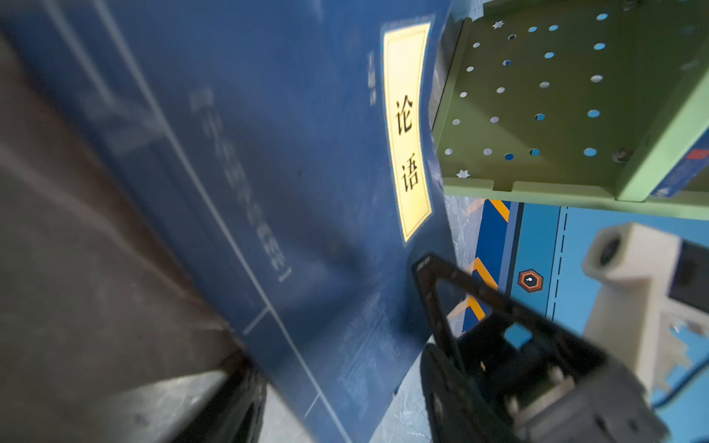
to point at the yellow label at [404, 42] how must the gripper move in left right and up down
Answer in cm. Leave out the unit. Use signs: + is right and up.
(2.5, 10.1)
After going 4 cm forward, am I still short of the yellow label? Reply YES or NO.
YES
